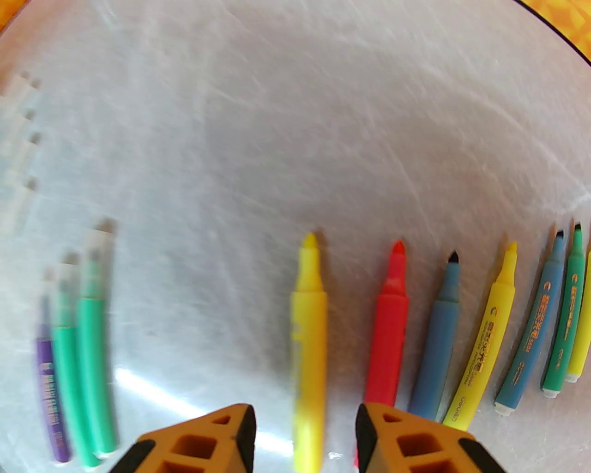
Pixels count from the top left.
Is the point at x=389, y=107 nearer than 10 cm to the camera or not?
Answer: No.
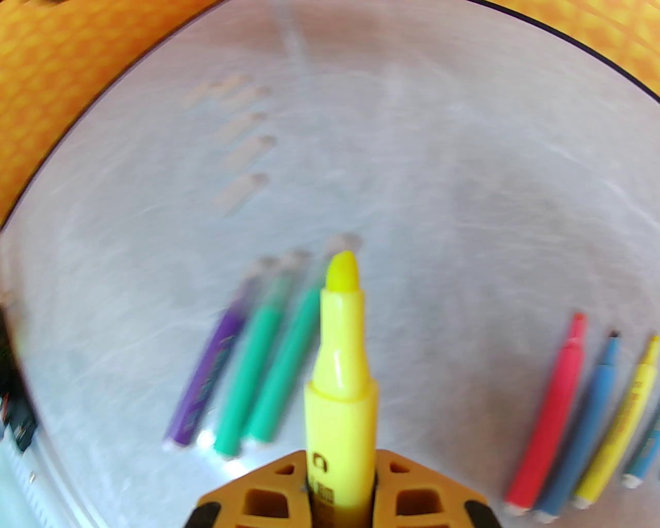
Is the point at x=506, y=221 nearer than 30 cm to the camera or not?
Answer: Yes.
